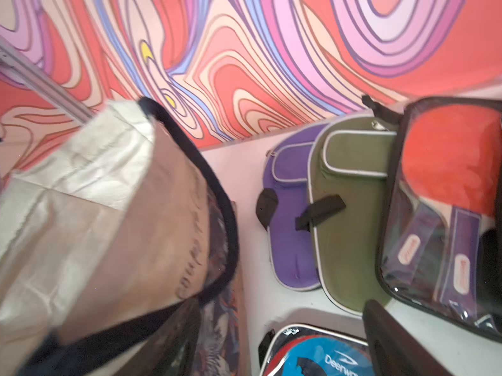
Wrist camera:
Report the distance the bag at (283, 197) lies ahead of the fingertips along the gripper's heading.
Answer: Approx. 10.4 inches.
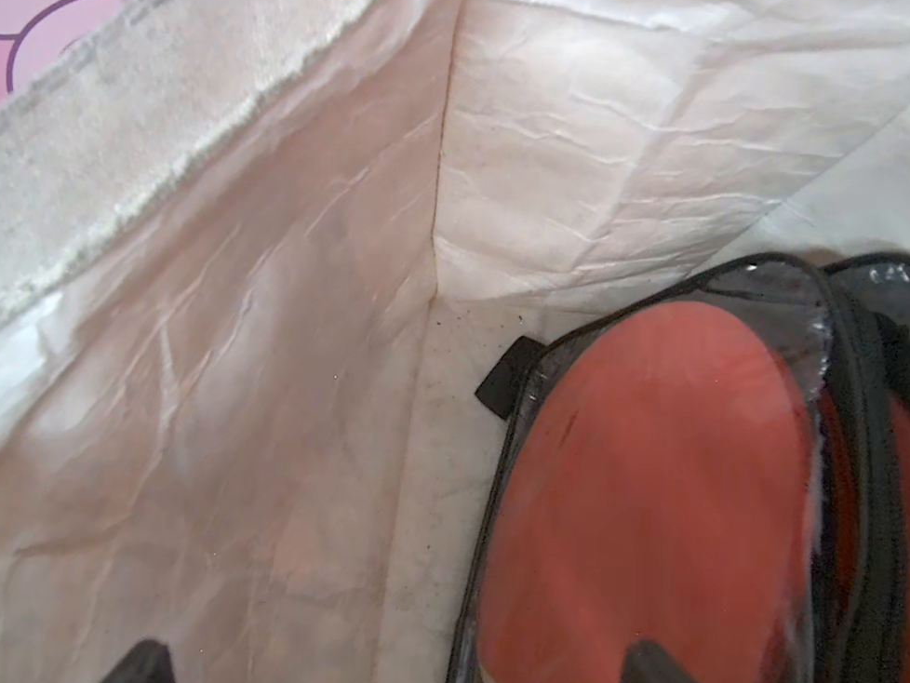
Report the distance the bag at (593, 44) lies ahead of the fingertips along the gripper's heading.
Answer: Approx. 4.0 inches.
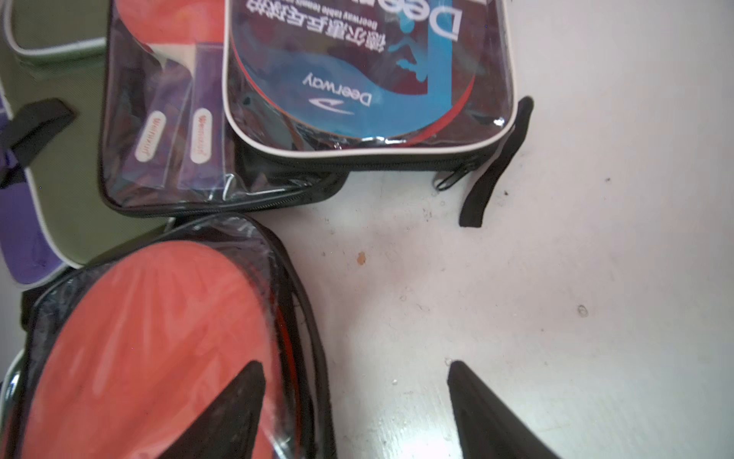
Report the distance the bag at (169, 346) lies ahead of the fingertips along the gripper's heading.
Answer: Approx. 1.2 inches.
